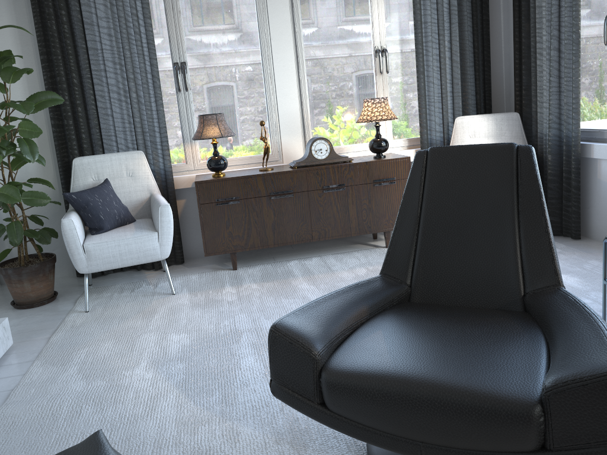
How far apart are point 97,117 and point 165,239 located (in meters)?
1.04

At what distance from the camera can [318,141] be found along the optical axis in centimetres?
341

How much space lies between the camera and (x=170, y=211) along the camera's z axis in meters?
2.98

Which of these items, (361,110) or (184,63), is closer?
(184,63)

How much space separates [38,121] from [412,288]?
2.87 meters

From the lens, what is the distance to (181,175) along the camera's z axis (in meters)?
3.69

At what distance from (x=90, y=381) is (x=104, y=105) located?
1954mm

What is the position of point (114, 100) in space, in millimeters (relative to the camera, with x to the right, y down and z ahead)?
(-1224, -686, 3395)

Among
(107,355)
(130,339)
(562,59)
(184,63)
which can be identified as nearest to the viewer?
(107,355)

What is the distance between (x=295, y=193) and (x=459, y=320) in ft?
6.47

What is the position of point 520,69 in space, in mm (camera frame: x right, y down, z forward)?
(1511, -959, 3664)

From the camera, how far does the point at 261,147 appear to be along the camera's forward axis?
3.77 m

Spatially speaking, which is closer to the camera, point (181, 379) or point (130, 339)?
point (181, 379)

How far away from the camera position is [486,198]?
1633mm

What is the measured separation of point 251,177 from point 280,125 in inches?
25.1

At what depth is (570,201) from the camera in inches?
132

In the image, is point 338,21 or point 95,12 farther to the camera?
point 338,21

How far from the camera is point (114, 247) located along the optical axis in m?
2.89

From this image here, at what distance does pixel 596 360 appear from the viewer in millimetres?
1048

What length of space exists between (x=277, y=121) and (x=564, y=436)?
298cm

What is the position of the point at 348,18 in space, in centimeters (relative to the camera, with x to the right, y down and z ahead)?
(32, -134, 373)

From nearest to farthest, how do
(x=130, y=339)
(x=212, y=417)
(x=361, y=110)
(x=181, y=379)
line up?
1. (x=212, y=417)
2. (x=181, y=379)
3. (x=130, y=339)
4. (x=361, y=110)

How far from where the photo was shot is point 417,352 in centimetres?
130
